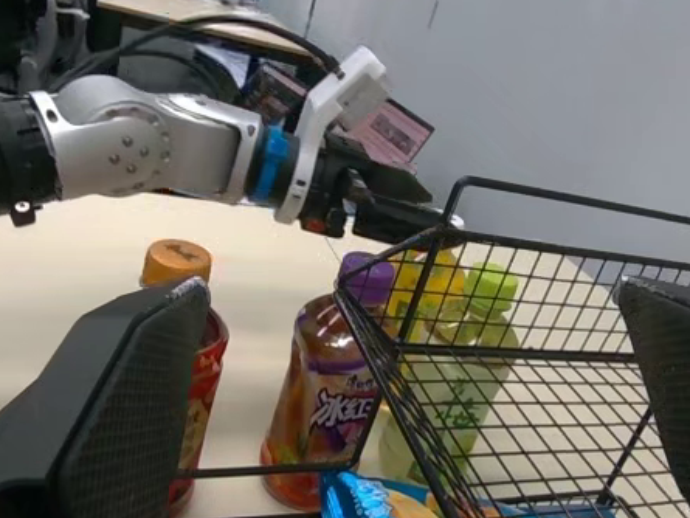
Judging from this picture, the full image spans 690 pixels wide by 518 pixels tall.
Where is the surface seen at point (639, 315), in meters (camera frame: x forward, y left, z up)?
(0.094, -0.047, -0.009)

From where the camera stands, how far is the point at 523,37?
0.981 meters

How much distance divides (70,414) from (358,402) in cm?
25.2

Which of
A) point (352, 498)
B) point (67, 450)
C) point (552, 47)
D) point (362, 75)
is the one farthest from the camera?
point (552, 47)

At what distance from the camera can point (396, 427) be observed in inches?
13.53

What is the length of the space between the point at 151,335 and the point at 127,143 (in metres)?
0.259

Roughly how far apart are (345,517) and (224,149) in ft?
0.661

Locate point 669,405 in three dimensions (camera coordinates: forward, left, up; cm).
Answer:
(8.5, -4.6, -2.1)

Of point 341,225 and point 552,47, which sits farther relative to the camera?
point 552,47

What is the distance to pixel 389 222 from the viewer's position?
345 mm

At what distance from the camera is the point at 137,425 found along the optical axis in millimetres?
73

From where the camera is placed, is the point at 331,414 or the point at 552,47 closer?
the point at 331,414

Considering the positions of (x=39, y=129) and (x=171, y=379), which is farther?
(x=39, y=129)

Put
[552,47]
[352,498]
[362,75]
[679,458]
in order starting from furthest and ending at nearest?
[552,47]
[362,75]
[352,498]
[679,458]

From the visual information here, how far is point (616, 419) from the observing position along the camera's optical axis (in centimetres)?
44.0

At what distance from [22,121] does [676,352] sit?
0.987ft

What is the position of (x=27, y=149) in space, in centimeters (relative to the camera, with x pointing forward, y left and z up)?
(28.9, 15.0, 5.2)

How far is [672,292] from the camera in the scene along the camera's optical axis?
0.086 meters

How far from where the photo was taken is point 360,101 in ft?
1.149

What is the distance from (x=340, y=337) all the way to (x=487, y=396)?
88 mm

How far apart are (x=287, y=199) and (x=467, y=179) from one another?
6.05 inches

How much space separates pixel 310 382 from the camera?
305mm

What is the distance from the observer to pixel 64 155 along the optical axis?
0.976ft
